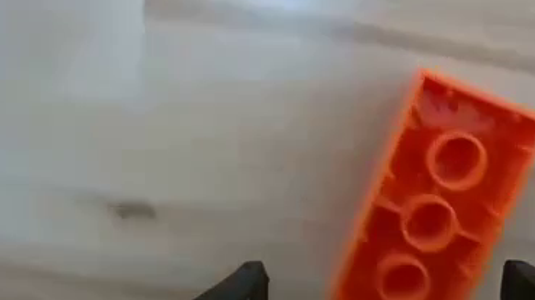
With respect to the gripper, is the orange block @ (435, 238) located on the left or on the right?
Right.

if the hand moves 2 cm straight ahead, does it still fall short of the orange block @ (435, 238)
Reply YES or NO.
NO.

